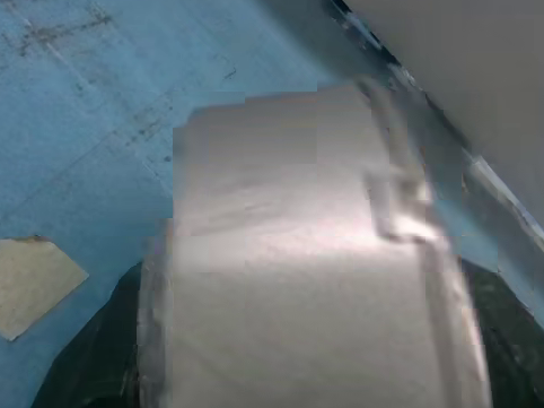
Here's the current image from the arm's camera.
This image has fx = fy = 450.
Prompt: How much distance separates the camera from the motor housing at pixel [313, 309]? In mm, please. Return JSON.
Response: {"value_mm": 60}

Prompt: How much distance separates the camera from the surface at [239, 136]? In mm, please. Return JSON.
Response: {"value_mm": 75}

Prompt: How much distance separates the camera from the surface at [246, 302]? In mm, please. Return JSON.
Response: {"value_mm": 60}

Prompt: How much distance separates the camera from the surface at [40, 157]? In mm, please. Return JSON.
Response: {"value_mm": 107}

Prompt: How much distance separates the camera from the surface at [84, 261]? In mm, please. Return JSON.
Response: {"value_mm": 99}

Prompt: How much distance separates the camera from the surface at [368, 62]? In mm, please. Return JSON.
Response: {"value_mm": 444}

